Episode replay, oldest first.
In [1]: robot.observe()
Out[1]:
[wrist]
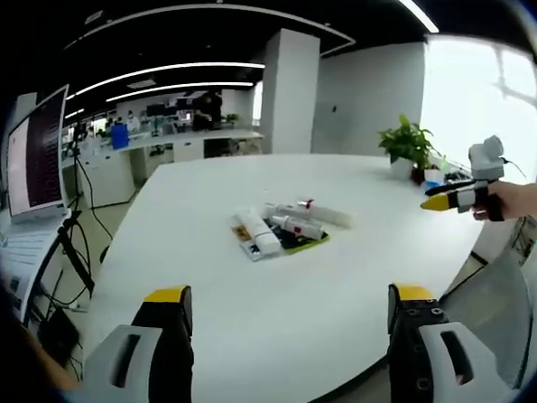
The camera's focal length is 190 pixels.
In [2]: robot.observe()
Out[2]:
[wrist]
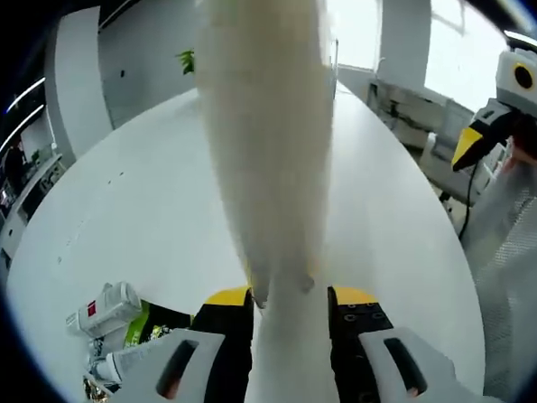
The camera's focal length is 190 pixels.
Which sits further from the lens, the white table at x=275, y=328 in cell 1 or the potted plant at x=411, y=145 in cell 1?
potted plant
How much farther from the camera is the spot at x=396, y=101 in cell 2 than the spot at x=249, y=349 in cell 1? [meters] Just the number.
1.223
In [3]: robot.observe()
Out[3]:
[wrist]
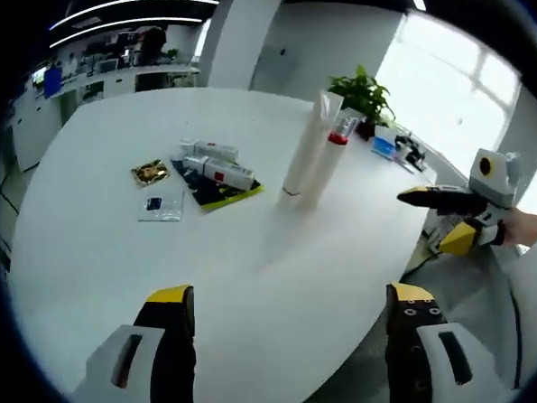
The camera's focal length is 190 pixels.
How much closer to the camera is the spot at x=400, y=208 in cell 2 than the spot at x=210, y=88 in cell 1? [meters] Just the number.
4.767
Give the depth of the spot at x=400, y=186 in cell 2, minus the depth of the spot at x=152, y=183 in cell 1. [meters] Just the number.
-0.473
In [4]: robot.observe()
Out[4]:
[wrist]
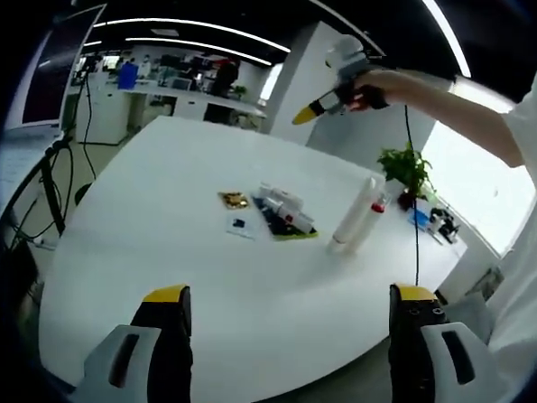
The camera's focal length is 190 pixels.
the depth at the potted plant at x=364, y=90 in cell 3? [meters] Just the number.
0.789
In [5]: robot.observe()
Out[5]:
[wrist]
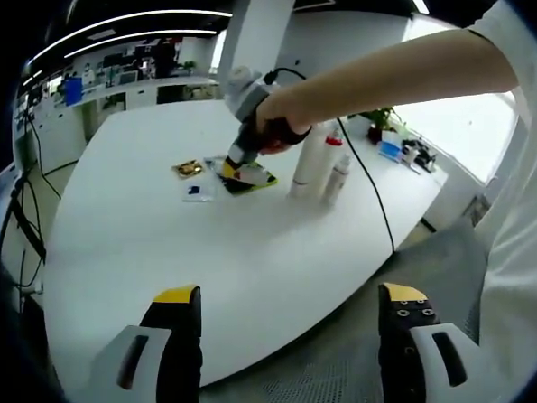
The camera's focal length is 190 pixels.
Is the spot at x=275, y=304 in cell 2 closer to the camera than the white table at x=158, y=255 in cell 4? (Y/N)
Y
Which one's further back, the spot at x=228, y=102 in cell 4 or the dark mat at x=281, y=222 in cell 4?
spot at x=228, y=102 in cell 4
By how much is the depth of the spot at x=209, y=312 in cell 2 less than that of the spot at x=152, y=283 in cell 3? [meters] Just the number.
0.082
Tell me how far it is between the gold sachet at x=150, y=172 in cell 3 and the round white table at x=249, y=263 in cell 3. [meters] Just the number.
0.232
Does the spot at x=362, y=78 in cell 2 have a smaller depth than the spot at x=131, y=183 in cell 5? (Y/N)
N
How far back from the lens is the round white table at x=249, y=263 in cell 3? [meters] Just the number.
0.217
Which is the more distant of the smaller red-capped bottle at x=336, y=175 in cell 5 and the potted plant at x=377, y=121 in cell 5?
potted plant
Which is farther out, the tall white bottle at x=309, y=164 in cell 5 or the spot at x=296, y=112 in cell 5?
tall white bottle at x=309, y=164 in cell 5
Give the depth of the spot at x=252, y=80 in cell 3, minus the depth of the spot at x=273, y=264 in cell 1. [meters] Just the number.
2.749
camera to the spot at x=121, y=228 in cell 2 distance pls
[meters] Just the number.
0.207
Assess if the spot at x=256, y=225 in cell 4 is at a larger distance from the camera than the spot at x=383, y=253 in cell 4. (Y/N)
N
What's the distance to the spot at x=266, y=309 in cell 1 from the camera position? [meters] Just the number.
0.249
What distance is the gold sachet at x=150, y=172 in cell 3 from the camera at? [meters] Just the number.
0.286
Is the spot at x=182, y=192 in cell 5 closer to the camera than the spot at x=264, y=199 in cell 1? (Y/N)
Y
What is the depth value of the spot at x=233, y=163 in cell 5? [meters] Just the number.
0.312
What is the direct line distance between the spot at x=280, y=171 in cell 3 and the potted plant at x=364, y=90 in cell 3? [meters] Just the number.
0.805
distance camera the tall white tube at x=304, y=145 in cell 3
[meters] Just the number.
0.235
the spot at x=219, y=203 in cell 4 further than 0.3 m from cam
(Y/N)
Y
